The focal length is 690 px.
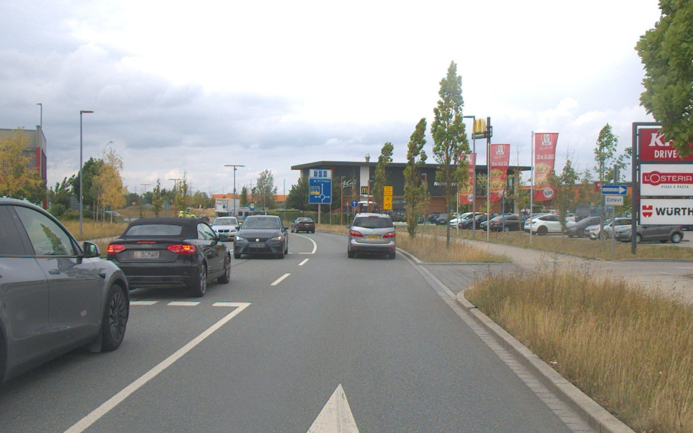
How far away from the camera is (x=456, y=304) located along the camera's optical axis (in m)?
12.4

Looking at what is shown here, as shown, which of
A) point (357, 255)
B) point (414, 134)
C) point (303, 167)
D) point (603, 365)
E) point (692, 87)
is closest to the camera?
point (692, 87)

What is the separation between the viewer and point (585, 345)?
7218mm

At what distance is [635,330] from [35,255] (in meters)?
6.44

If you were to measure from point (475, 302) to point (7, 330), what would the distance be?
8103mm

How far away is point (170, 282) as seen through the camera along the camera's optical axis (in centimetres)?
1216

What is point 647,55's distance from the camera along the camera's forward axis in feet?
20.7

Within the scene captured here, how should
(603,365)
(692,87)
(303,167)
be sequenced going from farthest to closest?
(303,167), (603,365), (692,87)

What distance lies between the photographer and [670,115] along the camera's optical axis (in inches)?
238

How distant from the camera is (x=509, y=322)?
939 centimetres

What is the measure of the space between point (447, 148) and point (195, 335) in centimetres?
1952

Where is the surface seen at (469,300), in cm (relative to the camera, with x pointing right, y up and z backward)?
(217, -140, -1215)

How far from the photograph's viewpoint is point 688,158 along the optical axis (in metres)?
6.23

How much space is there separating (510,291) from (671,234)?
34183 millimetres

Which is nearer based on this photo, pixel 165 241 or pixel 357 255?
pixel 165 241

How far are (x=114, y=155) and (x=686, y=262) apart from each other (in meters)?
55.6

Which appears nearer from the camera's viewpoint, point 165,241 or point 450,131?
point 165,241

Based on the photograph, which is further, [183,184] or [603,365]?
[183,184]

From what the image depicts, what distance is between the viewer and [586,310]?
8797 mm

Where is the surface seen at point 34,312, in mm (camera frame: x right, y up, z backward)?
(-2529, -746, -5636)

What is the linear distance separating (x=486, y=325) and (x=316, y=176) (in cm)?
6553

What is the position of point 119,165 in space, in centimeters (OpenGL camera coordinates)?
(-2176, 464, -6645)

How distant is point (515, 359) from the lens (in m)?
7.65
